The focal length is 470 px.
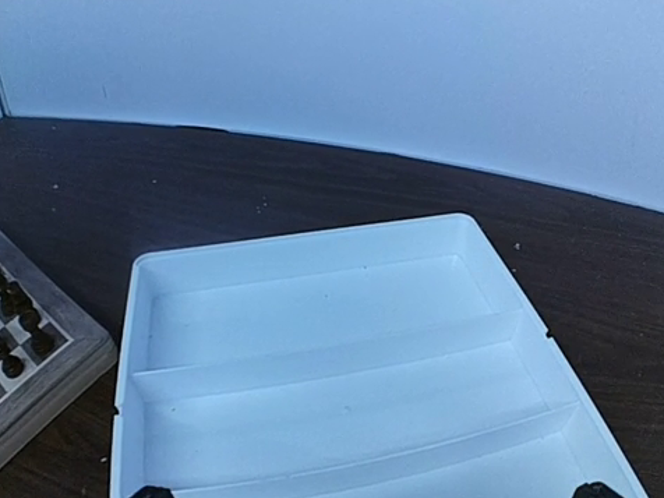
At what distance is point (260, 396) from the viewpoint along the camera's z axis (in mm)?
290

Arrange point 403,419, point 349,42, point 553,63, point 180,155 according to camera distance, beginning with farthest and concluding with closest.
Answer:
point 180,155, point 349,42, point 553,63, point 403,419

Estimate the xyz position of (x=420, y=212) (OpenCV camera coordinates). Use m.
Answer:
(0.086, -0.035, 0.453)

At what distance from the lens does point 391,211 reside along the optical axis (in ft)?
1.494

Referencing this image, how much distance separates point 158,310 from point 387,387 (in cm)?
17.9

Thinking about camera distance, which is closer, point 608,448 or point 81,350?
point 608,448

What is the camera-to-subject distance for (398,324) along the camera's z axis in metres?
0.334

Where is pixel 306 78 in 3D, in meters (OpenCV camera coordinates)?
(-0.033, -0.208, 0.556)

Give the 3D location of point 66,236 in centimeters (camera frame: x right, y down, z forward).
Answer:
(-27.1, -1.5, 43.2)

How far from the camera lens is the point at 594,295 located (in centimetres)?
36.1

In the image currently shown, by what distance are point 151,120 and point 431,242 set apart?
1.628 feet

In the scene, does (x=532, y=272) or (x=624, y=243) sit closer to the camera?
(x=532, y=272)

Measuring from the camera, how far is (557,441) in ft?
0.830

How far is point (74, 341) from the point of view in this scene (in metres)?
0.296

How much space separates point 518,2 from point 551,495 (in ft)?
1.487

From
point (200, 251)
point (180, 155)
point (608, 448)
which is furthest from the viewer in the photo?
point (180, 155)

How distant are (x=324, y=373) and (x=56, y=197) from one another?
1.306ft

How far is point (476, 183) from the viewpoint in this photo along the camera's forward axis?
1.635ft

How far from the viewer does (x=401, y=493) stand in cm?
23.7

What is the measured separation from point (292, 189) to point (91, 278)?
0.218m

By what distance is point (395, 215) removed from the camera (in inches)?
17.72

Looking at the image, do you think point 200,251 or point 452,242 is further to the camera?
point 452,242

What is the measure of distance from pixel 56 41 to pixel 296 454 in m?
0.731
